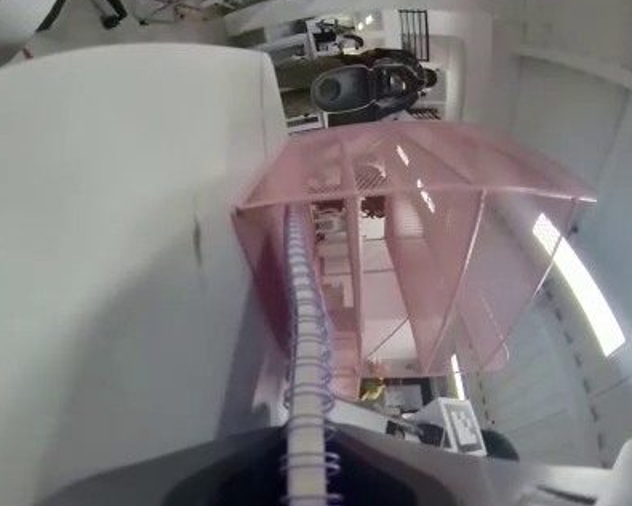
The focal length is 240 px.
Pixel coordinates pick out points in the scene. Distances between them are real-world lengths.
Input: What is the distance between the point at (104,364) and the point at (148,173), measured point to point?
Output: Between the point at (104,364) and the point at (148,173), the distance is 3 inches.
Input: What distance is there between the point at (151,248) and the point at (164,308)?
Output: Measured in 3D, the distance from the point at (151,248) to the point at (164,308) is 1 inch.
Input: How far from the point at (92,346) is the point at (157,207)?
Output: In the real scene, the point at (157,207) and the point at (92,346) are separated by 2 inches, point to point.
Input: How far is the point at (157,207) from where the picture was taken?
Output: The depth at the point at (157,207) is 3 inches.
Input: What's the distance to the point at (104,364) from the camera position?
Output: The depth at the point at (104,364) is 2 inches.
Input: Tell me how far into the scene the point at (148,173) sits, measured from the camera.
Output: From where the picture was taken, the point at (148,173) is about 3 inches away.
